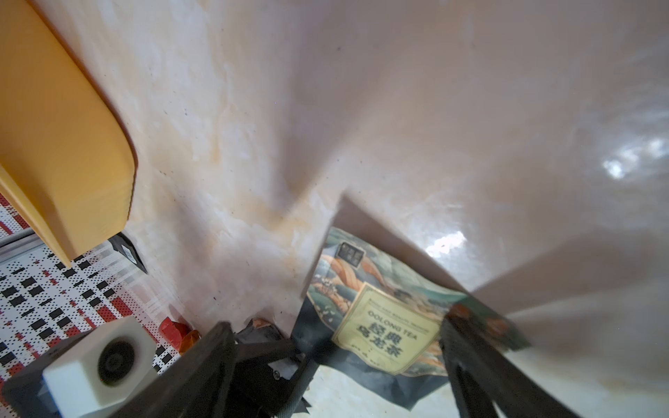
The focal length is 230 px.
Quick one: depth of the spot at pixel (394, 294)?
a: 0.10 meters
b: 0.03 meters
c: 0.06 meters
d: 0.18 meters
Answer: a
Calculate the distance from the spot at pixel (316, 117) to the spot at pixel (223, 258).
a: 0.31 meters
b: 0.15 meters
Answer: b
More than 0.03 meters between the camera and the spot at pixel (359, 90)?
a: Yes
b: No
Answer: a
